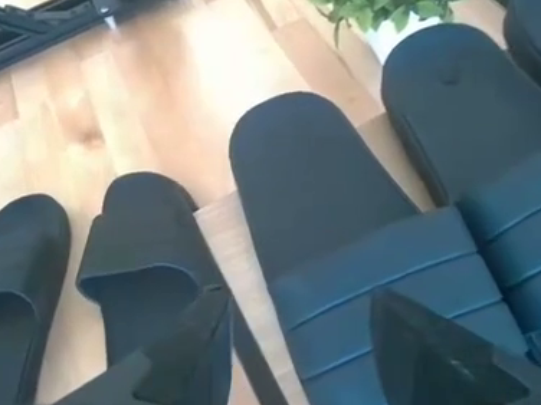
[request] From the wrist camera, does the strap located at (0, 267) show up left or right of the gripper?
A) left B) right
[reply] A) left
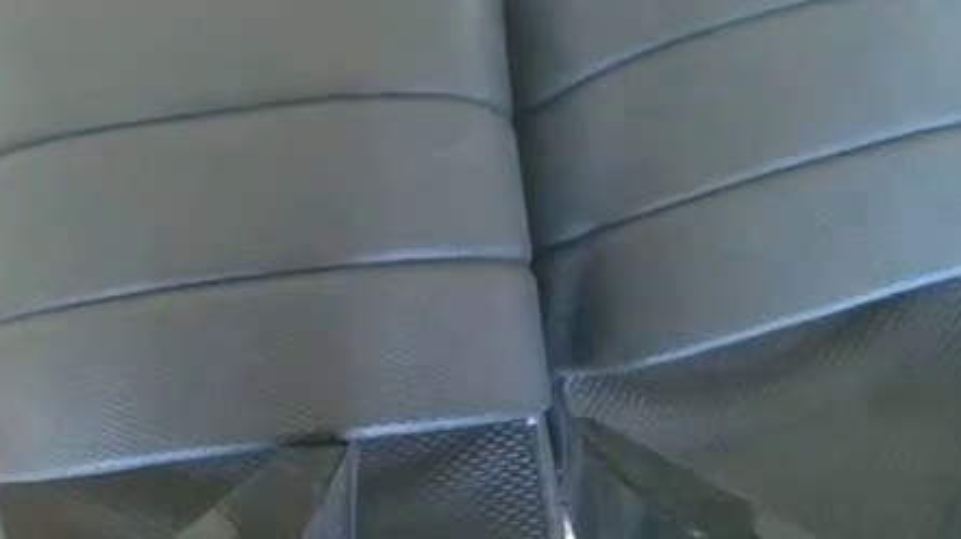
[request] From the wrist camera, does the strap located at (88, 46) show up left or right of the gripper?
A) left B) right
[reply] A) left
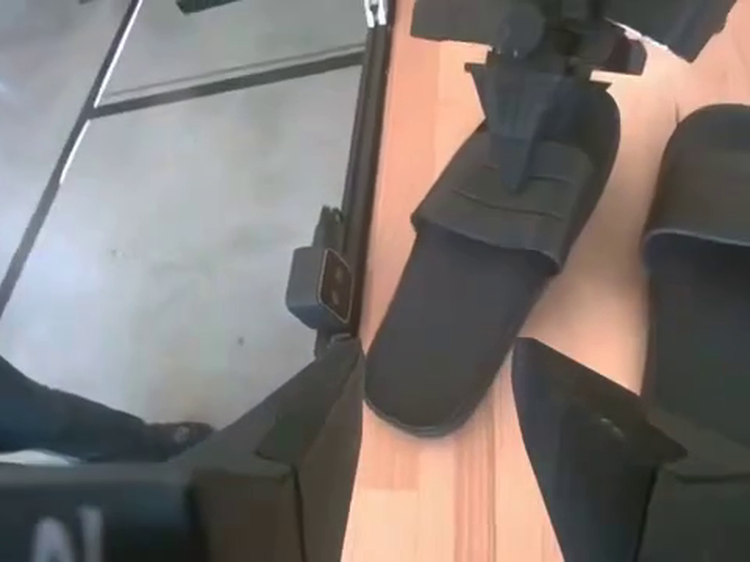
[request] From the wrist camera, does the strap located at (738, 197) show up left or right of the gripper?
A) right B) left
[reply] A) right
